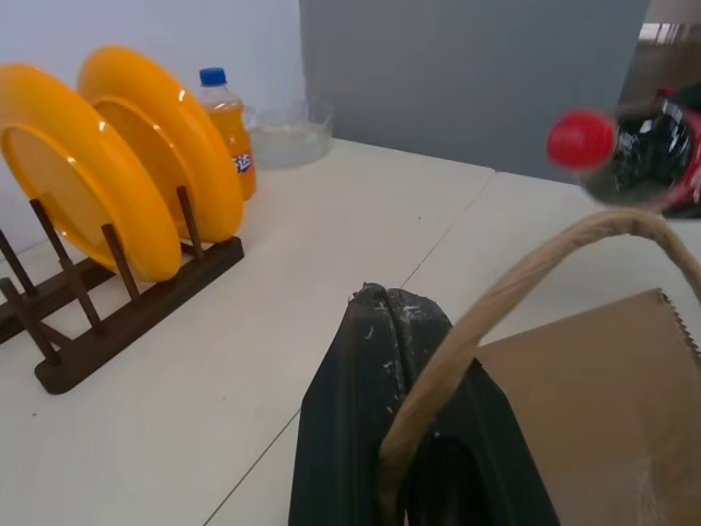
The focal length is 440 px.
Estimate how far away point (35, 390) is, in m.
0.33
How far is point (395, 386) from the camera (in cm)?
6.2
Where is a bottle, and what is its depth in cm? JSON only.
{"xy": [222, 103], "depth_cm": 52.4}
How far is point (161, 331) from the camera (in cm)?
38.2
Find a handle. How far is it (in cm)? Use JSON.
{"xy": [395, 457], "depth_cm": 5.6}
